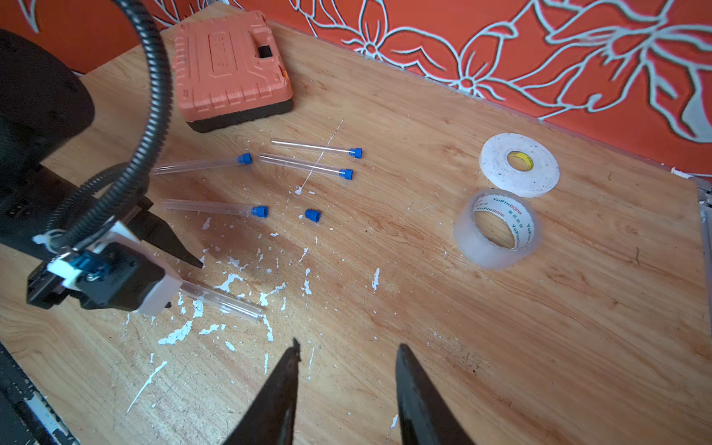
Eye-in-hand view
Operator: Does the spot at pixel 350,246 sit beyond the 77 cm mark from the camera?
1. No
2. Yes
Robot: 1
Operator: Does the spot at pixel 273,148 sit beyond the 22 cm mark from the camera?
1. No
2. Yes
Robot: 2
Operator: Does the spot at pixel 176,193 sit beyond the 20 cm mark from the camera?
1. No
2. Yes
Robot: 2
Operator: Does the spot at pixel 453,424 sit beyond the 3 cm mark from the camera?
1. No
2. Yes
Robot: 2
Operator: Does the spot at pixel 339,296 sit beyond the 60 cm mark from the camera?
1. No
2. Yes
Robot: 1
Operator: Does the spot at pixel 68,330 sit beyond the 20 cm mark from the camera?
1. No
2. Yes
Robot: 2
